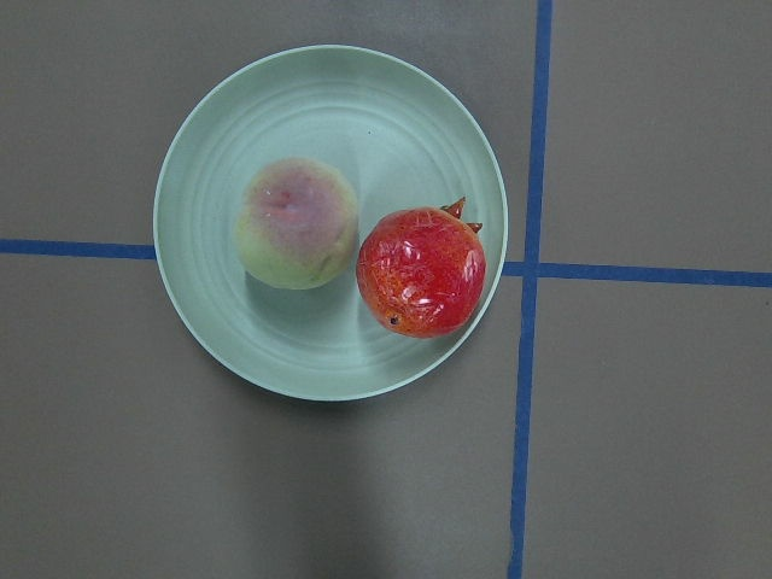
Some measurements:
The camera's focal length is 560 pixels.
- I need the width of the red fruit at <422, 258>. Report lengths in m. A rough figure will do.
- About 0.07 meters.
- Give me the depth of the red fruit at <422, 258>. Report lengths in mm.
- About 303 millimeters.
